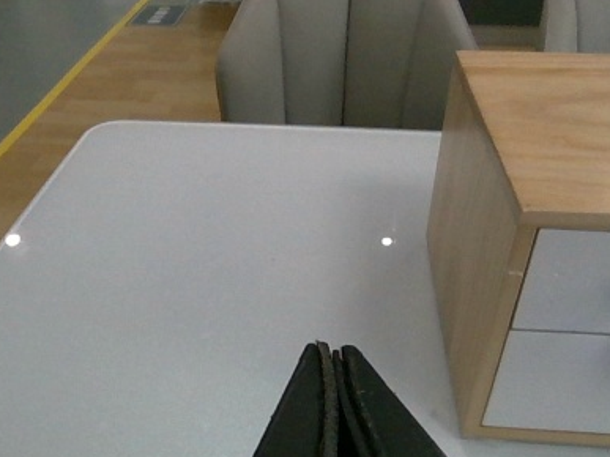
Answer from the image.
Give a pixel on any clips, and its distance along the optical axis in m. Not in the image
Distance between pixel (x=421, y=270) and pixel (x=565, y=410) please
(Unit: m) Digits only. 0.239
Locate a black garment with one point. Not found
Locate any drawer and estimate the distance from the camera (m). (x=580, y=278), 0.379 meters
